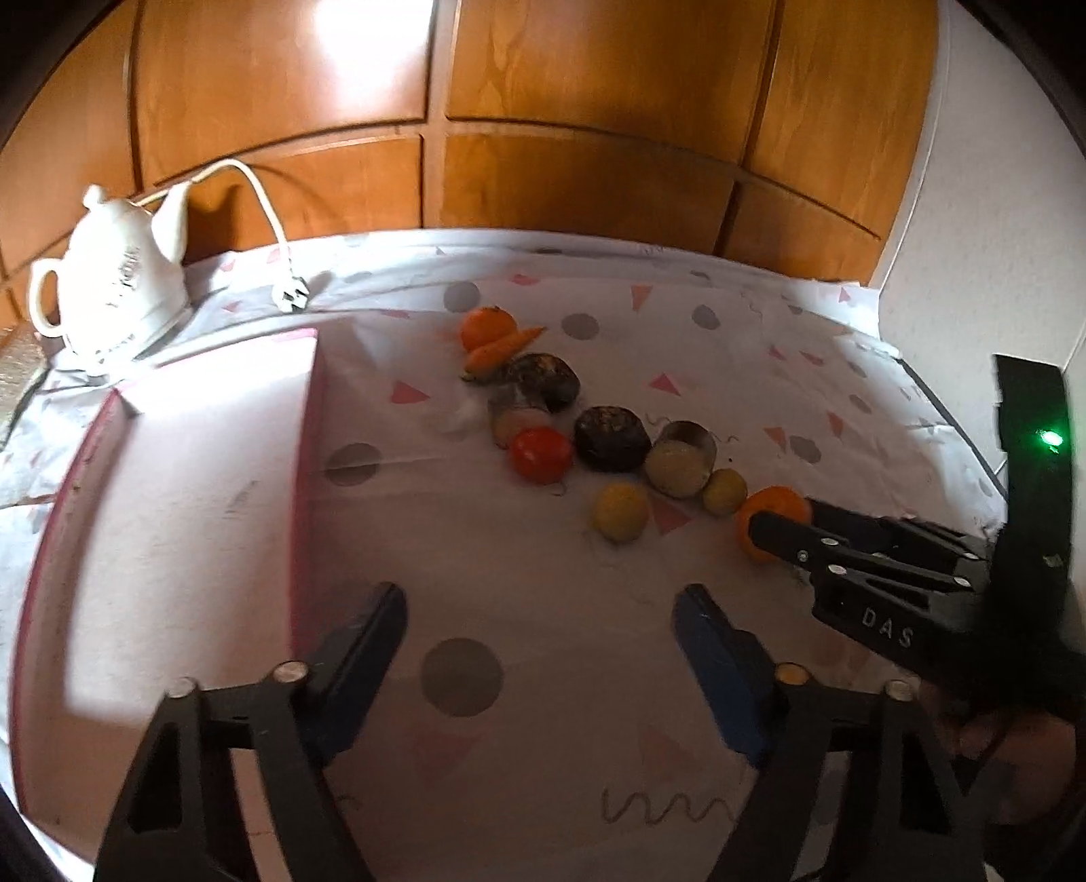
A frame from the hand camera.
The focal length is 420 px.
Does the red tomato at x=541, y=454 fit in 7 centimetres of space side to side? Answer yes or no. Yes.
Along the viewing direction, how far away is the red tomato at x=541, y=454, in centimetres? About 20.1 centimetres.
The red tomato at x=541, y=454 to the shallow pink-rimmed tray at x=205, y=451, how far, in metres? About 0.198 metres.
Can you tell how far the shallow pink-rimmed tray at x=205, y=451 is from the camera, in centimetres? About 18.7 centimetres.
